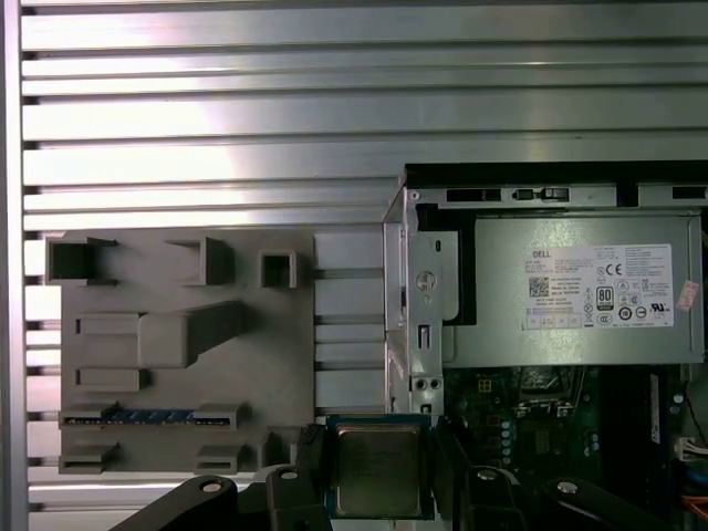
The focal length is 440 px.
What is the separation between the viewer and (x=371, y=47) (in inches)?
15.13

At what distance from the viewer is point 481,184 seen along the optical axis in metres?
0.214

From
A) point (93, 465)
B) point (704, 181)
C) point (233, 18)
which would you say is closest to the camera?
point (704, 181)

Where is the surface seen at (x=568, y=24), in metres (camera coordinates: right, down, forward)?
(0.190, -0.218, 0.382)

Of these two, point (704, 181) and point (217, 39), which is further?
point (217, 39)

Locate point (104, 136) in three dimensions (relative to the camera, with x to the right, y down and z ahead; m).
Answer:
(-0.221, -0.120, 0.387)

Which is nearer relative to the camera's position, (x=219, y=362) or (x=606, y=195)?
(x=606, y=195)

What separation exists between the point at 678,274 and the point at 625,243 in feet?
0.105

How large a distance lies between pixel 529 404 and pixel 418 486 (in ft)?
0.810

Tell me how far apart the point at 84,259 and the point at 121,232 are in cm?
3.7

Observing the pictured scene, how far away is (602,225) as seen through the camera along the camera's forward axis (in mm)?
223

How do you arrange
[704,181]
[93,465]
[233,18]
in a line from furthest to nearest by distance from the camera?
[233,18], [93,465], [704,181]

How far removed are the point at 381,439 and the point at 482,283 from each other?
105mm

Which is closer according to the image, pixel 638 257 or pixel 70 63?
pixel 638 257

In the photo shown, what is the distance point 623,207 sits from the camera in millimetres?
216

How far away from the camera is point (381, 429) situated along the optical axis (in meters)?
0.153

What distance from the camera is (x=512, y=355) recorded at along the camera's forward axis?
0.224m

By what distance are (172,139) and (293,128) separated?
109mm

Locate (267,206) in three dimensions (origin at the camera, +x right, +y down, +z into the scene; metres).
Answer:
(-0.075, -0.057, 0.385)

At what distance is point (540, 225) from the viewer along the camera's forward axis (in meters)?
0.223

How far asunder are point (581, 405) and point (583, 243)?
202mm

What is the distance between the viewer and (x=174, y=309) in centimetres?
37.7

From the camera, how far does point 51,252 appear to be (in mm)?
340
